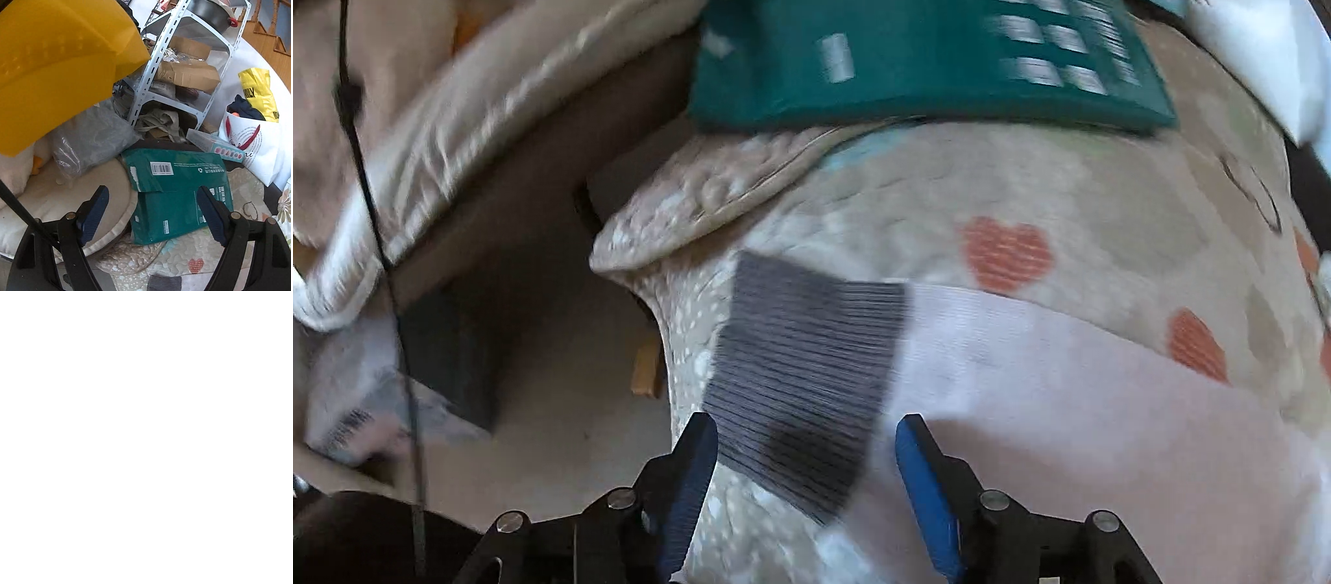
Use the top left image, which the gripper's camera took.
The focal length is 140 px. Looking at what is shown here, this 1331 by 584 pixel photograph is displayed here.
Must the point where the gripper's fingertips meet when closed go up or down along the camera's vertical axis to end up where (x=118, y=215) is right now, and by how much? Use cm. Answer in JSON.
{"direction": "down", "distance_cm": 7.0}

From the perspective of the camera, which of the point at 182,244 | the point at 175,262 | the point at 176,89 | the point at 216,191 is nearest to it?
the point at 175,262

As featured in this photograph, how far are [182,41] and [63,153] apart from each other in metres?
0.759

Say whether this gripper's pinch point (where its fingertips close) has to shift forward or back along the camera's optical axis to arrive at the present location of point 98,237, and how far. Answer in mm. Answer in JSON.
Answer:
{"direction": "forward", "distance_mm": 27}

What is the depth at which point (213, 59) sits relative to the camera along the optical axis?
0.641 meters

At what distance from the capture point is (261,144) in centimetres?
45.3

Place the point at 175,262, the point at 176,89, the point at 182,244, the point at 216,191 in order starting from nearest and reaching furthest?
1. the point at 175,262
2. the point at 182,244
3. the point at 216,191
4. the point at 176,89

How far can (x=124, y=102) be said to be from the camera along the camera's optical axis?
98.7 cm

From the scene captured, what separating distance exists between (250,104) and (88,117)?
0.618 meters

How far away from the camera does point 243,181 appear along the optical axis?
49.9cm

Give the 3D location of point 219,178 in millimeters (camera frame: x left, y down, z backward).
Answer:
(-221, 98, -364)

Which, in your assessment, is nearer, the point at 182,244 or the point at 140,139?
the point at 182,244

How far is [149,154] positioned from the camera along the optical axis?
322 millimetres

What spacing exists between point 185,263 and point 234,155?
0.461 metres

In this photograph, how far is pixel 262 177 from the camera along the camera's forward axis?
0.489 meters

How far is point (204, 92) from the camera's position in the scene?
0.578 m

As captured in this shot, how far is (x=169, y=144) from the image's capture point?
1.303 feet

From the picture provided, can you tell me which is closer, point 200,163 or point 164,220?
point 164,220

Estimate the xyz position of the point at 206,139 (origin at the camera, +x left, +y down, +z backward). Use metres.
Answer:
(-0.240, -0.024, -0.504)

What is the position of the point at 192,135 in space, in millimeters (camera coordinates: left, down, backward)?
(-223, -49, -635)

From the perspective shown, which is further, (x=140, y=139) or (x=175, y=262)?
(x=140, y=139)

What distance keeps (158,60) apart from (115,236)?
0.574m

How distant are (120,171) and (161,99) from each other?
1.370 feet

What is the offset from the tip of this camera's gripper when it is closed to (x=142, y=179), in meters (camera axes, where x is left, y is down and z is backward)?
(0.013, 0.030, -0.143)

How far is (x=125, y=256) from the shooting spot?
0.196 metres

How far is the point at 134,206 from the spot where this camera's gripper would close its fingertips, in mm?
112

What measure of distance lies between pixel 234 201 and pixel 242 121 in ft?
1.078
